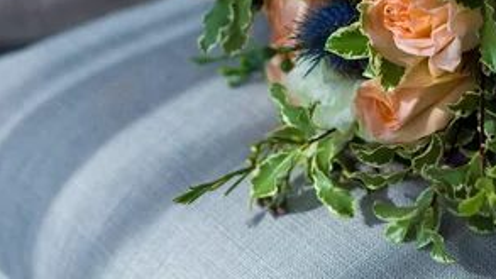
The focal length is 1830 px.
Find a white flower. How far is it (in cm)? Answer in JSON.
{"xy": [324, 95], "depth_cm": 86.7}
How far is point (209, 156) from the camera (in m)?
0.916
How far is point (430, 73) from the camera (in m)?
0.840
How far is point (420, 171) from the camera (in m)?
0.849
